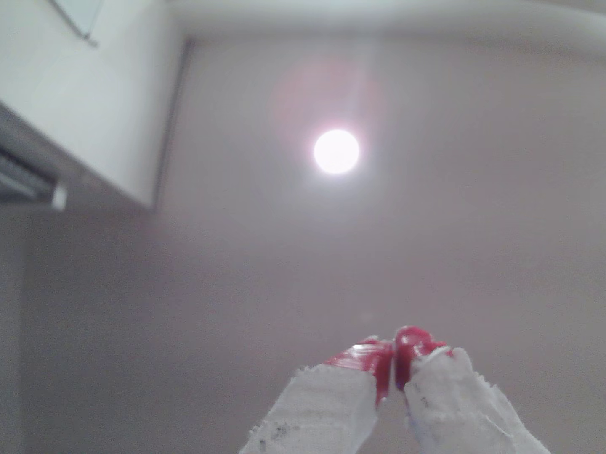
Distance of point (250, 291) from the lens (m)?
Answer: 0.425 m
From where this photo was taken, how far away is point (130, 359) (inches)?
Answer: 16.9 in
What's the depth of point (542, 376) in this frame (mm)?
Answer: 379 mm
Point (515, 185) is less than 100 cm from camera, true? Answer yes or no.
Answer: yes
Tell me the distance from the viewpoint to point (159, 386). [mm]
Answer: 420 mm
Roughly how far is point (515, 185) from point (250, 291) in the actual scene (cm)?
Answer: 24.0 cm
